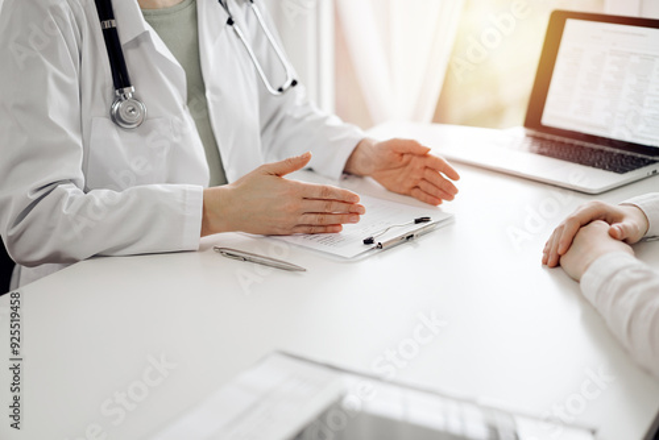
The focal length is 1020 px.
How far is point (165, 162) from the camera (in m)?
1.31
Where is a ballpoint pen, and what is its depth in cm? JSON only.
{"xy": [257, 258], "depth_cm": 112.7}
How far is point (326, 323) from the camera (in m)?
1.02
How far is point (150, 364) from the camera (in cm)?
96.2
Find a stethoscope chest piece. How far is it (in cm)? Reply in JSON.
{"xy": [128, 111], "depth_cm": 124.6}
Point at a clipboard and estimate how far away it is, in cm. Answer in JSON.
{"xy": [374, 225], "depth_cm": 122.8}
